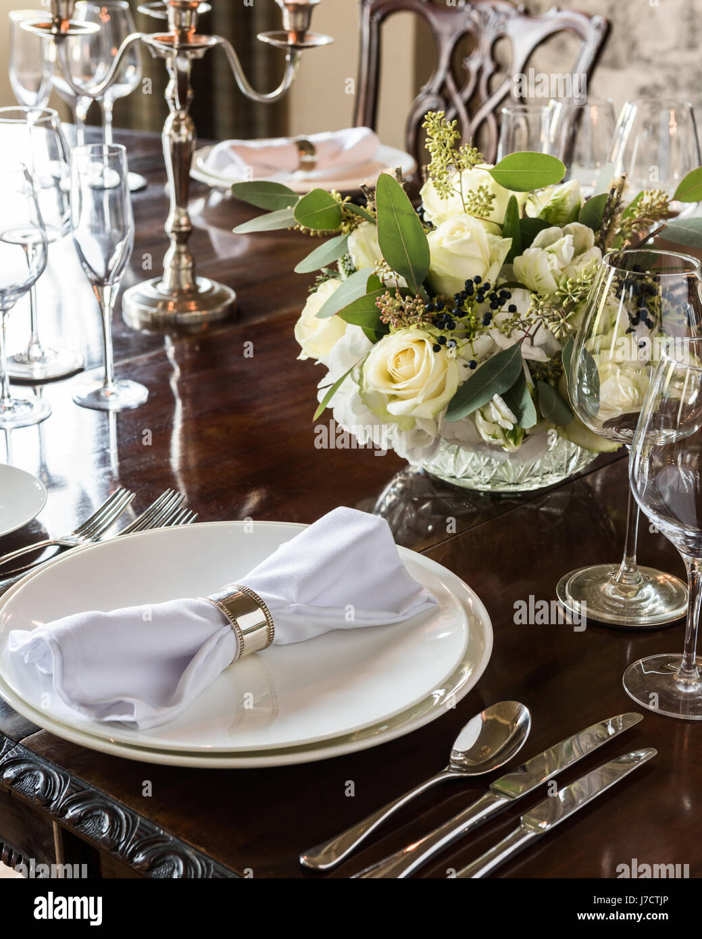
Question: Give an estimate of the overall length of the wine glass near 105,255. Measure in metres. Just the number.
Answer: 0.212

Question: Give an estimate of the overall length of the gold napkin ring near 245,617. Measure in metres. Just the number.
Answer: 0.042

Question: How long is the white dinner plate near 319,177 in reality? Measure in metres. Just the number.
Answer: 0.266

Question: camera to the white dinner plate near 319,177 distance pls
Measure in metres. Just the number.
Answer: 1.991

